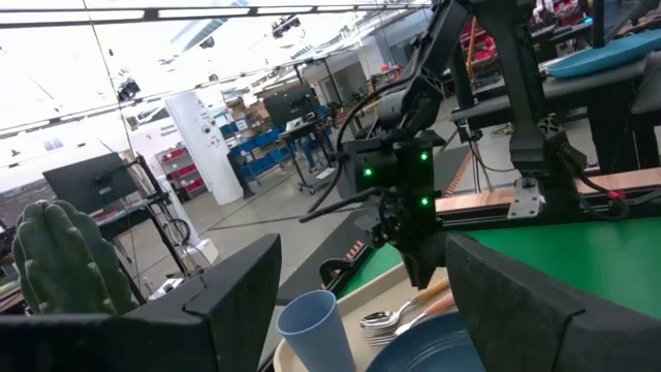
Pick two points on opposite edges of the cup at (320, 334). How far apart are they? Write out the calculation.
True size ≈ 7.4 cm
Opposite edges: (288, 343), (343, 328)
Apparent size = √((343 - 288)² + (343 - 328)²) = 57 px
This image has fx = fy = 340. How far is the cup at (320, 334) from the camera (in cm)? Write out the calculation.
Distance from the camera = focal length × true size / apparent size = 340 × 7.4 / 57 = 44.1 cm
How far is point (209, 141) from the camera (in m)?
5.03
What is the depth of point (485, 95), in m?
1.08
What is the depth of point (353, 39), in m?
5.27
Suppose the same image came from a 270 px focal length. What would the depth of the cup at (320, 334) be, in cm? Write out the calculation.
Distance from the camera = focal length × true size / apparent size = 270 × 7.4 / 57 = 35.1 cm
